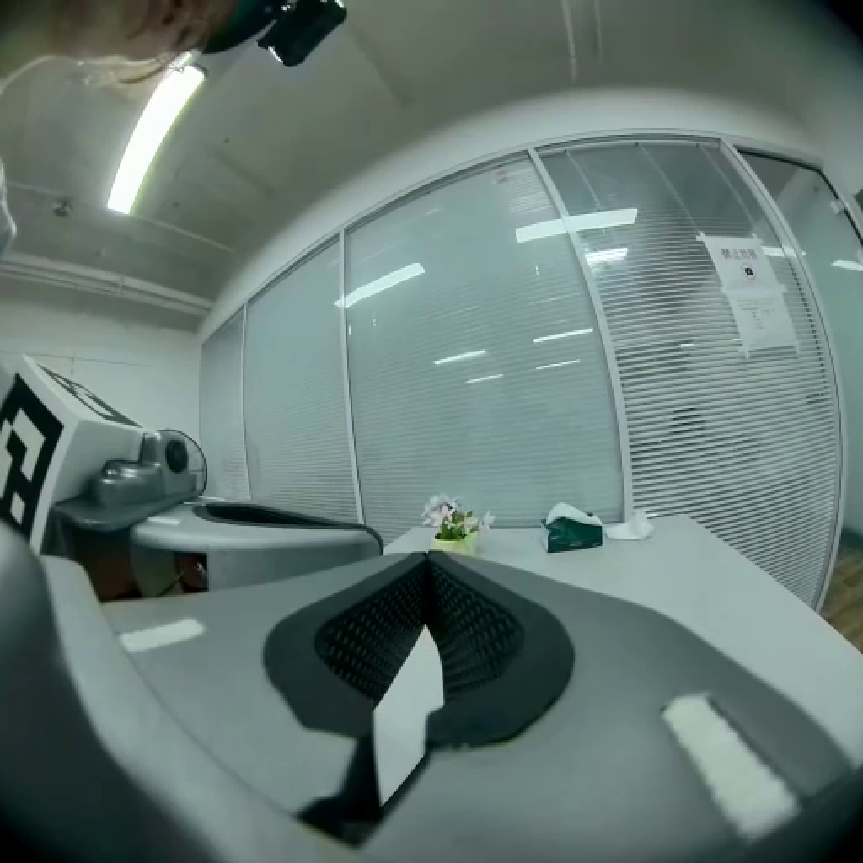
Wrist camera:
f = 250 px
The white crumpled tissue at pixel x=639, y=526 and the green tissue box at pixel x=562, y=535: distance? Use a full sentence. The direct distance between the white crumpled tissue at pixel x=639, y=526 and the green tissue box at pixel x=562, y=535 works out to 0.227 m.
